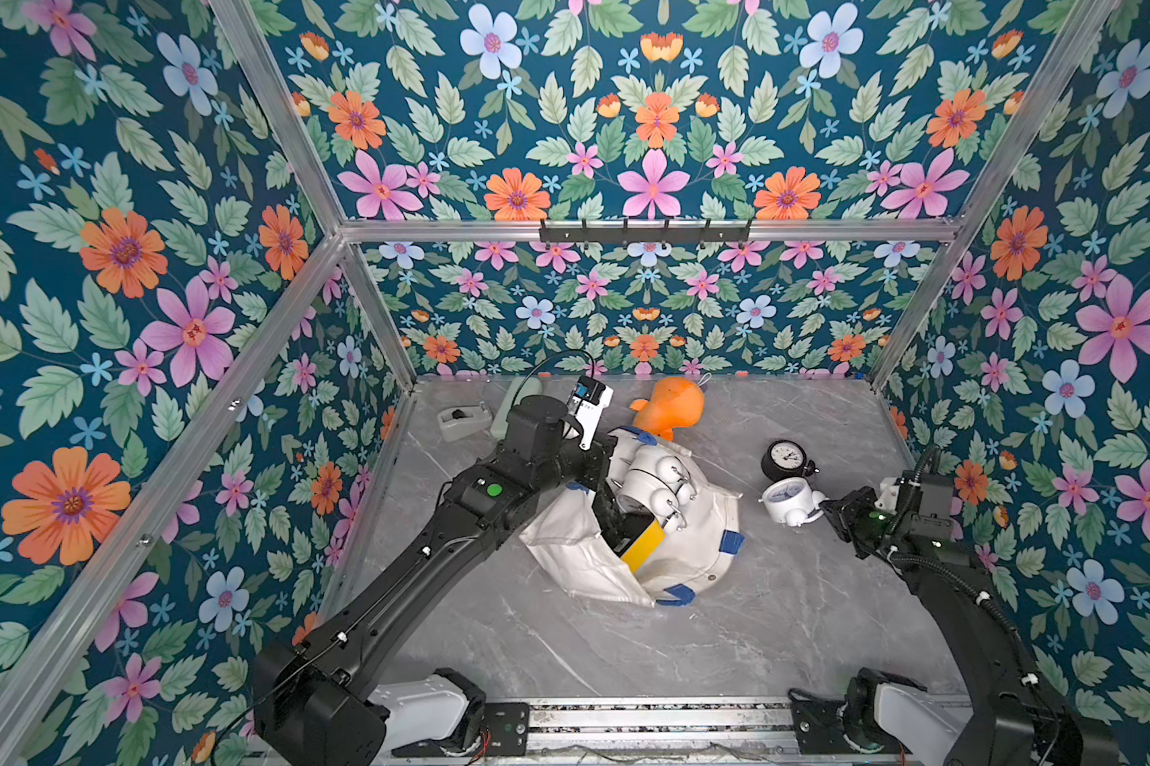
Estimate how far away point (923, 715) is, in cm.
55.6
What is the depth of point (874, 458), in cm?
109.1
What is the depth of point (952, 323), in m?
1.00
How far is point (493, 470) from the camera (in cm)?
58.2
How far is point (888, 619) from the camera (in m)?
0.86
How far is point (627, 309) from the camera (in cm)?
111.9
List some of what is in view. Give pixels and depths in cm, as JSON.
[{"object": "small white grey device", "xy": [452, 425], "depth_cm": 109.2}]
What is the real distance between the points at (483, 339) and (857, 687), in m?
1.00
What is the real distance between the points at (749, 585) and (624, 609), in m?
0.23
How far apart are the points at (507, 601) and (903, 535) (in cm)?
65.0
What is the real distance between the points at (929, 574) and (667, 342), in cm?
76.1
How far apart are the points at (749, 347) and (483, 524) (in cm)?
88.7
